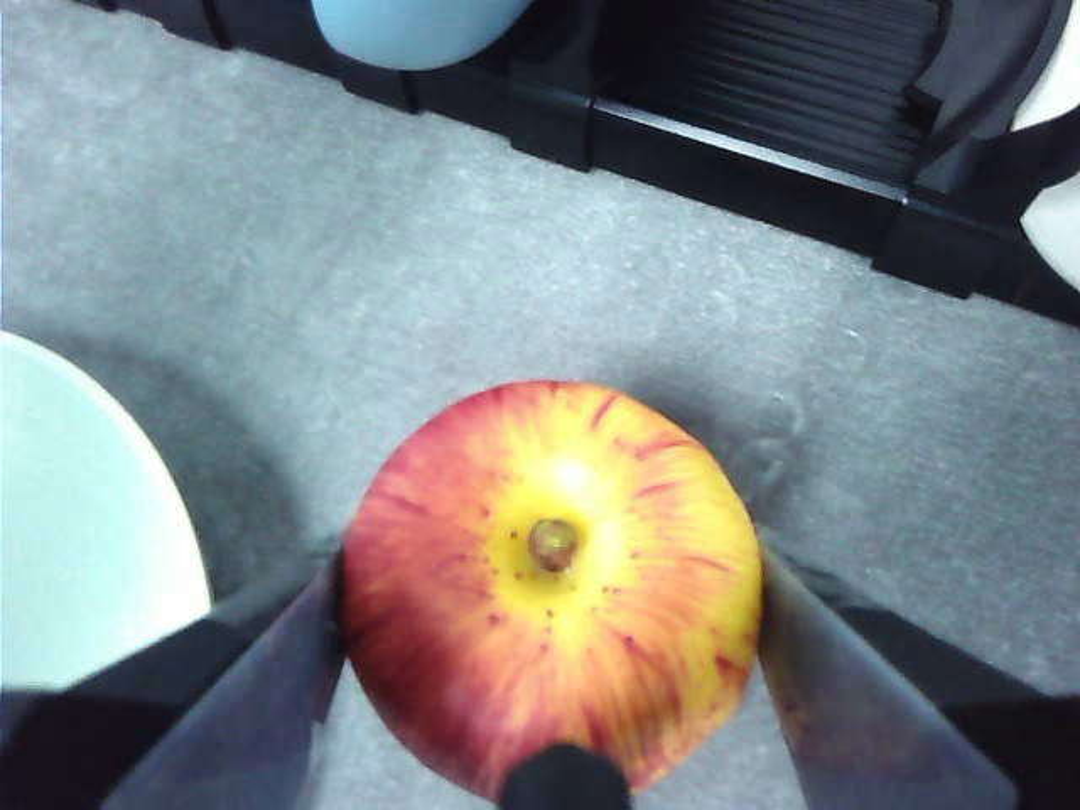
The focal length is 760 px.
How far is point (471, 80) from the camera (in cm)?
20.4
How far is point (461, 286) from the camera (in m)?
0.202
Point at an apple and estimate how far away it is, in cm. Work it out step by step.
Location: (552, 556)
Opposite edges: (342, 599), (760, 575)
Apparent size = √((760 - 342)² + (599 - 575)²) = 419 px
Physical size ≈ 6.4 cm
Distance = focal length · physical size / apparent size = 760 · 6.4 / 419 = 11.6 cm
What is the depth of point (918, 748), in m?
0.083
